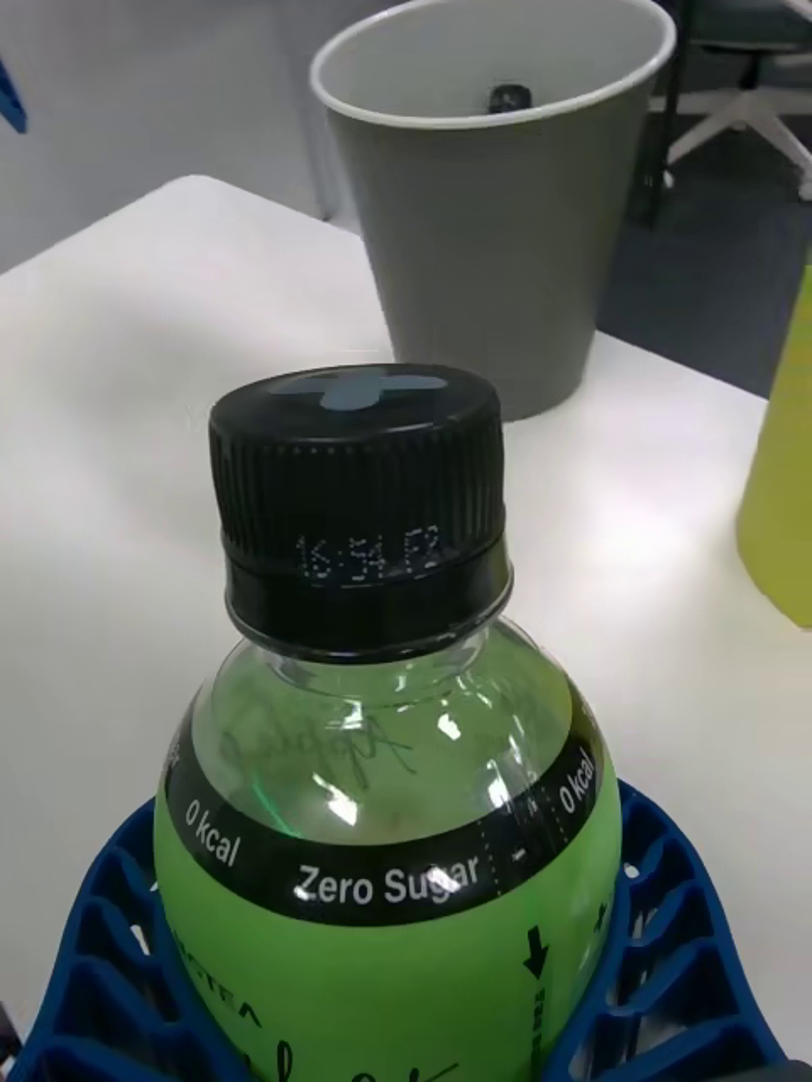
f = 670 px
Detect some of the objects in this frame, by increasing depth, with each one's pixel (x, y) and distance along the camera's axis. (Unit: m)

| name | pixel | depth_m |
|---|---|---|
| gray bucket | [486, 146] | 0.333 |
| small black object | [513, 97] | 0.458 |

